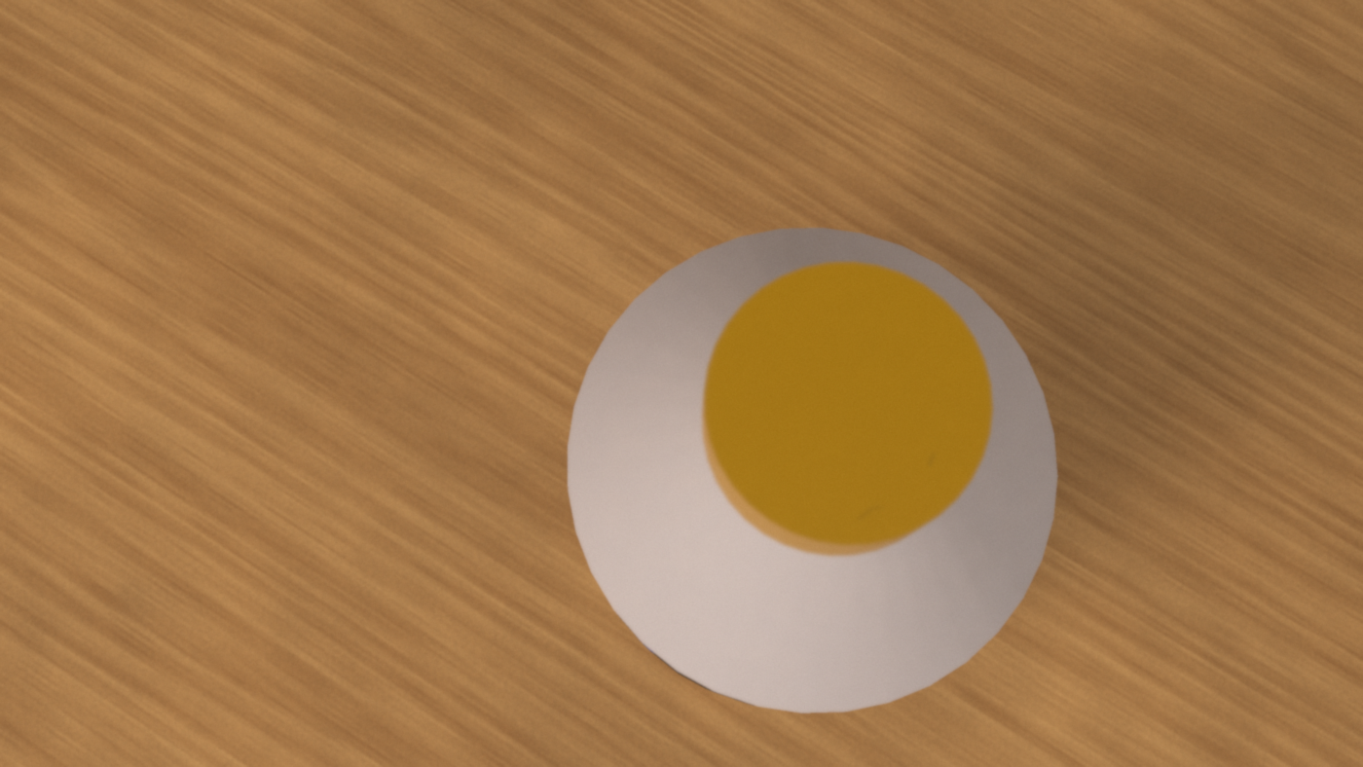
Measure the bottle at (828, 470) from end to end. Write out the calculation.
Actual size ≈ 6.4 cm
Edge pixels: (568, 470), (1056, 470)
Size in pixels = 1056 − 568 = 488 px
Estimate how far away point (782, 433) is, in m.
0.147
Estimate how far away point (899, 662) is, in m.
0.178
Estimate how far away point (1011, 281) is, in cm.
29.4
